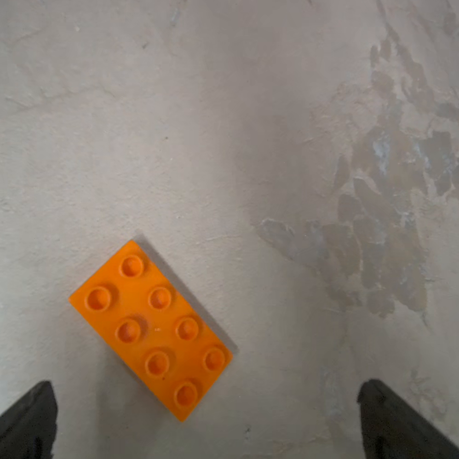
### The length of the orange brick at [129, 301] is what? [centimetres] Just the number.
6.3

